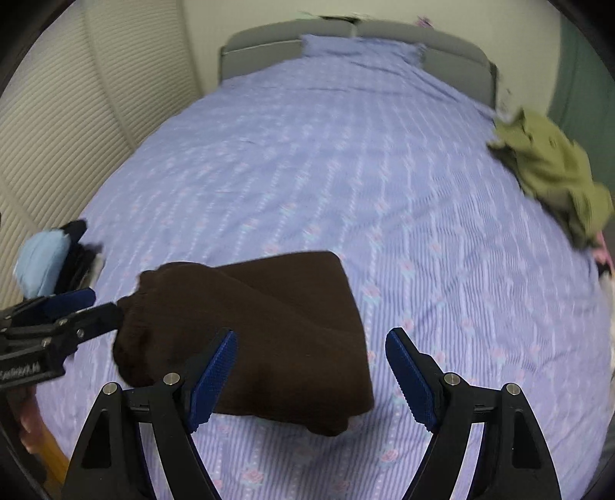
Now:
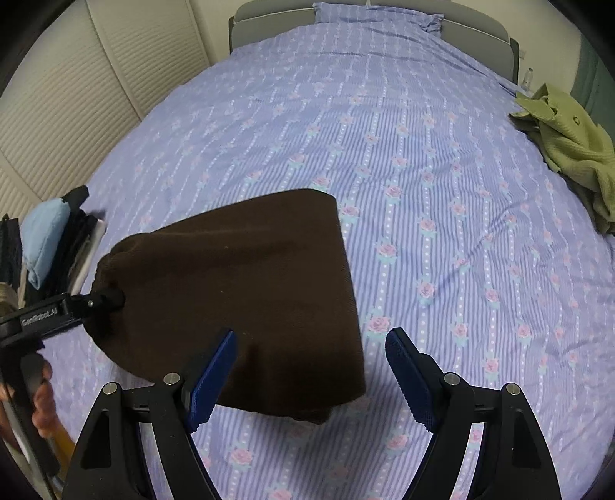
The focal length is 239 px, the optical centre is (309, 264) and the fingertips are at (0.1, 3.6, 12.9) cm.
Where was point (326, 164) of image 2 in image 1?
[316, 212]
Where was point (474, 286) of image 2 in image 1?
[451, 317]
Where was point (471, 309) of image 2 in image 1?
[448, 338]
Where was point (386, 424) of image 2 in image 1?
[378, 441]
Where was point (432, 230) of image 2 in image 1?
[411, 271]
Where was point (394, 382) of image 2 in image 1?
[383, 403]
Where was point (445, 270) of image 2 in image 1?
[424, 306]
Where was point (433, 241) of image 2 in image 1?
[413, 280]
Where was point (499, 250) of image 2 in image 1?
[474, 282]
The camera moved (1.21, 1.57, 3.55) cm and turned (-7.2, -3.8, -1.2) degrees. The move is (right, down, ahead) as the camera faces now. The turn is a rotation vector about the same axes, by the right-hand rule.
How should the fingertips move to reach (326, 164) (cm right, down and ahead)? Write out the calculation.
Same point in image 1: (316, 212)
Lens distortion: too large to triangulate
Estimated depth ≈ 31.2 cm
Right of the camera ≈ 2.4 cm
Down from the camera ≈ -13.9 cm
Offset = (right, down, depth) - fingertips = (2.4, -13.9, 31.2) - (0.1, 3.6, 12.9) = (2.3, -17.5, 18.3) cm
Is that point where the fingertips would close? no
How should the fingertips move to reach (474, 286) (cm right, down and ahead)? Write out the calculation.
Same point in image 1: (451, 317)
Lens distortion: too large to triangulate
Estimated depth ≈ 21.8 cm
Right of the camera ≈ 18.3 cm
Down from the camera ≈ 2.4 cm
Offset = (right, down, depth) - fingertips = (18.3, 2.4, 21.8) - (0.1, 3.6, 12.9) = (18.2, -1.2, 8.9) cm
Is that point where the fingertips would close? no
